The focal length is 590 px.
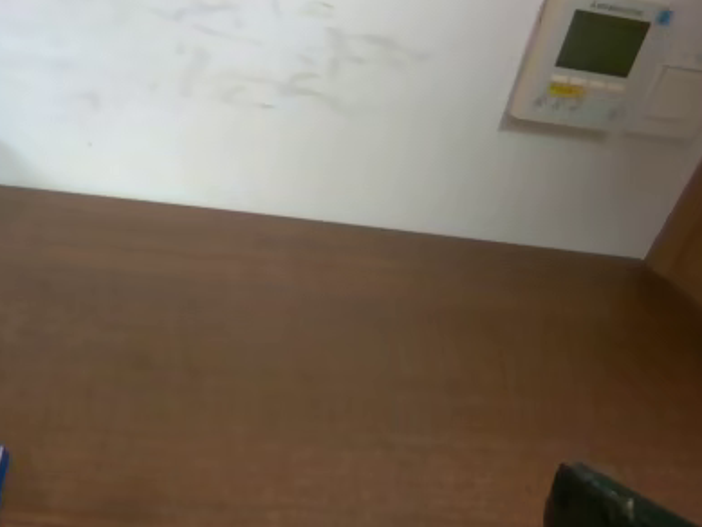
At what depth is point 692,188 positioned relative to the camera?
2.463ft

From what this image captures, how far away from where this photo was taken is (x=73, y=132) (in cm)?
55.0

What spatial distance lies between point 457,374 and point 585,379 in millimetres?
112

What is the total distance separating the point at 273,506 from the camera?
29.8 cm

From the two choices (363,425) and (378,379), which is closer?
(363,425)

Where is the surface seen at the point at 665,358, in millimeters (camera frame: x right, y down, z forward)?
(273, 84, 562)

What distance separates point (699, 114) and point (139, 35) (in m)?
0.61

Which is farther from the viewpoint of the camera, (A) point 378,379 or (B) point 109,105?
(B) point 109,105

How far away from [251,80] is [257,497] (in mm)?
410

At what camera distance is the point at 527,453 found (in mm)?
392

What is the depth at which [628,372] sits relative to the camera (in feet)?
1.71

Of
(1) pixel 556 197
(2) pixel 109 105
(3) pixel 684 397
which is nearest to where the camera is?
(3) pixel 684 397

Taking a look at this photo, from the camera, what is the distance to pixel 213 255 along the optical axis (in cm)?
52.6

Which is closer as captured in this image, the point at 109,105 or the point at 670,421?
the point at 670,421

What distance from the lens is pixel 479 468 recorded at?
367 mm

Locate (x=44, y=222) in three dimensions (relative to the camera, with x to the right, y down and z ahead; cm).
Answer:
(-28.3, -3.8, 50.5)

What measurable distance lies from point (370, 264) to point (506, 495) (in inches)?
11.05

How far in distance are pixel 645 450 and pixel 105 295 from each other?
0.40 m

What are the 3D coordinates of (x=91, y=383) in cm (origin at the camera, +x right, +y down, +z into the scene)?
(-16.0, 7.4, 34.0)

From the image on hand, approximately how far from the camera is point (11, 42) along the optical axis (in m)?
0.50

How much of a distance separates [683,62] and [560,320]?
0.32 m

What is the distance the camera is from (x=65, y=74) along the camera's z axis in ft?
1.72

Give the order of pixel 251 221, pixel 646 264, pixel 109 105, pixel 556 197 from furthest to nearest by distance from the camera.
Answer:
pixel 646 264 > pixel 556 197 > pixel 251 221 > pixel 109 105
